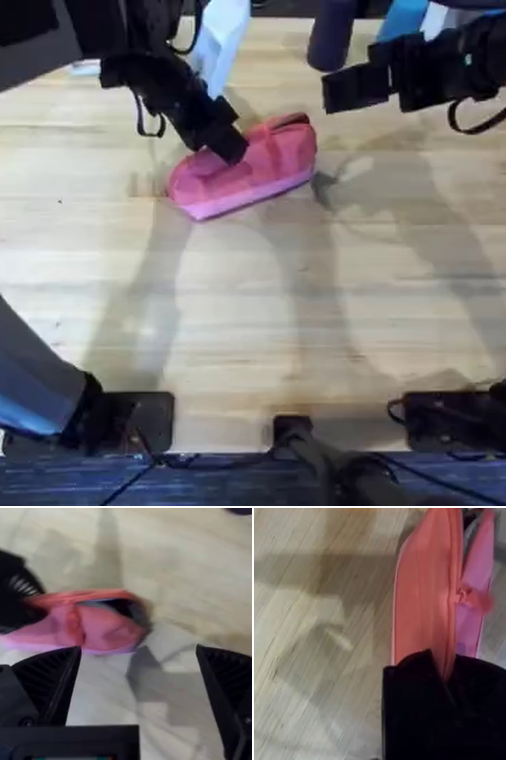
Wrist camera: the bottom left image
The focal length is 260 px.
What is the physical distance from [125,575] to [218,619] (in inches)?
5.76

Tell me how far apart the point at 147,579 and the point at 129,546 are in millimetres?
58

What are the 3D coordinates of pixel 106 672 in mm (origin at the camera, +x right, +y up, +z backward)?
(-28, -55, -372)

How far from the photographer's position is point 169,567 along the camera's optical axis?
0.357 meters

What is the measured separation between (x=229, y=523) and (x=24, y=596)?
0.927ft

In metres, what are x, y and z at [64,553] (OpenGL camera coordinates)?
(-0.095, 0.126, -0.401)

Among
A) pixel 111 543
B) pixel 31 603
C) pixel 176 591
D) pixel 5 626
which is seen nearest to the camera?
pixel 5 626

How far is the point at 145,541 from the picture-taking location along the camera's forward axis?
1.211ft

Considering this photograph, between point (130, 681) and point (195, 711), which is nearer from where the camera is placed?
point (195, 711)

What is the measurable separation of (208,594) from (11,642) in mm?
279

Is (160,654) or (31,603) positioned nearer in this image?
(31,603)

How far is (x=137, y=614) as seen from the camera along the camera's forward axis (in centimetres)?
33.3

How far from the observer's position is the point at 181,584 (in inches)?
13.84

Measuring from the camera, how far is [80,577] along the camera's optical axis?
1.286 feet

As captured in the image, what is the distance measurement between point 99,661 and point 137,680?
6.2 centimetres

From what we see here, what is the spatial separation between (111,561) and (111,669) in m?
0.159

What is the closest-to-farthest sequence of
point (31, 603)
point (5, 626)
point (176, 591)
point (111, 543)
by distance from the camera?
point (5, 626)
point (31, 603)
point (176, 591)
point (111, 543)

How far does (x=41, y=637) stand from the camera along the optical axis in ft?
1.123

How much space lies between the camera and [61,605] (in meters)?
0.303

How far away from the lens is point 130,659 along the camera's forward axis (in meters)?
0.364

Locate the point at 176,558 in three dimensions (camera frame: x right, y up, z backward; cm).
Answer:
(7.1, 10.6, -35.6)

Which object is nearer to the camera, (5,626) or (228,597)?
(5,626)

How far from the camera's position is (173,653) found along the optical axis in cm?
34.8
